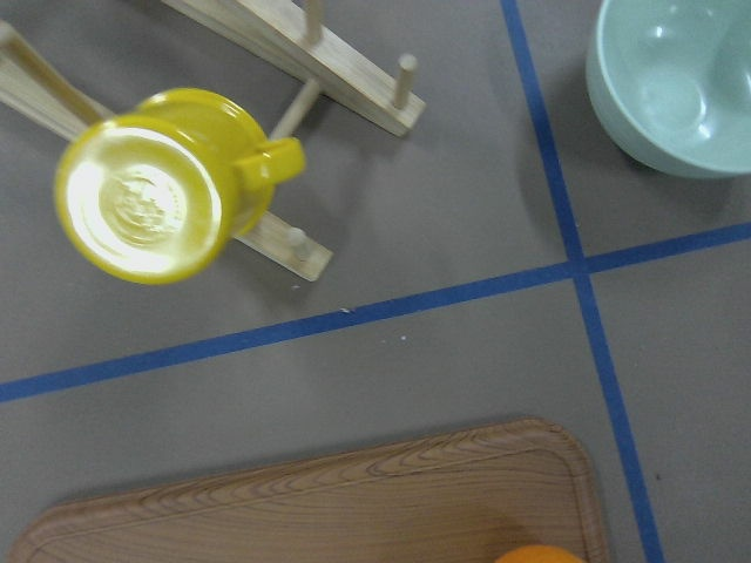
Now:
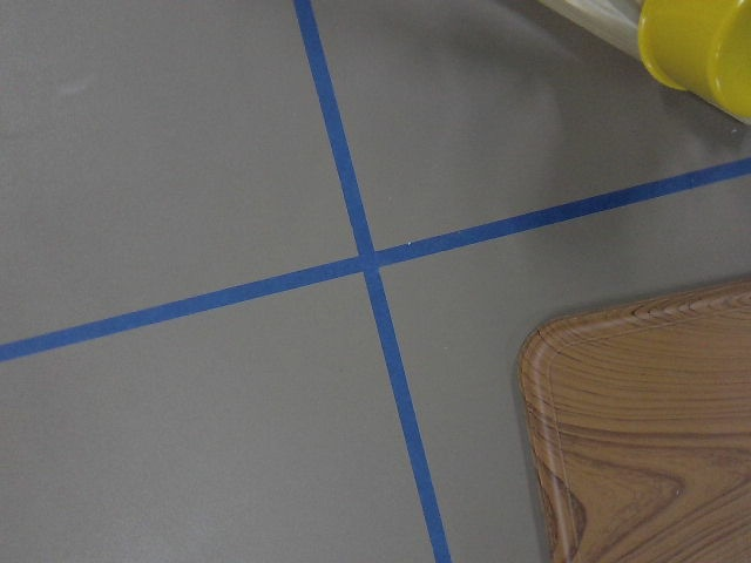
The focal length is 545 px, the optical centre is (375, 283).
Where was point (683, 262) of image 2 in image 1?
[228, 438]
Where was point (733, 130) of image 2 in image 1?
[295, 286]
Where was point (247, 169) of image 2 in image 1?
out of view
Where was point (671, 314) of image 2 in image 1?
[188, 506]
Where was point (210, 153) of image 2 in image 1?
out of view
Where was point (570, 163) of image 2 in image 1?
[99, 314]
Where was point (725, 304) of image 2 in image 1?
[257, 496]
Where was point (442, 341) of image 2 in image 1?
out of view
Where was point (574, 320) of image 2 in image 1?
[71, 506]
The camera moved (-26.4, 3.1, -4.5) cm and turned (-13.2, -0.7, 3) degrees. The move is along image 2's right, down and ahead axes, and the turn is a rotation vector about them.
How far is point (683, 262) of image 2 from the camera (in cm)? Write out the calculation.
Same point in image 1: (228, 438)
Lens distortion: small
With the camera's turn undone = (228, 438) rotated by (13.2, 0.7, -3) degrees = (245, 315)
Shift in x = 245 - 683 = -438 px
Pixels from centre = 245 - 375 = -130 px
Depth = (focal length * move right - pixels from centre * move ahead) / shift = (545 * (-26.4) - (-130) * (-4.5)) / (-438) = (-14388 - 585) / (-438) = -14973 / (-438) = 34.2 cm
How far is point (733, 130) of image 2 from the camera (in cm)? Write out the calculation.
Same point in image 1: (295, 286)
Lens distortion: small
With the camera's turn undone = (295, 286) rotated by (13.2, 0.7, -3) degrees = (297, 163)
Shift in x = 297 - 733 = -436 px
Pixels from centre = 297 - 375 = -78 px
Depth = (focal length * move right - pixels from centre * move ahead) / shift = (545 * (-26.4) - (-78) * (-4.5)) / (-436) = (-14388 - 351) / (-436) = -14739 / (-436) = 33.8 cm
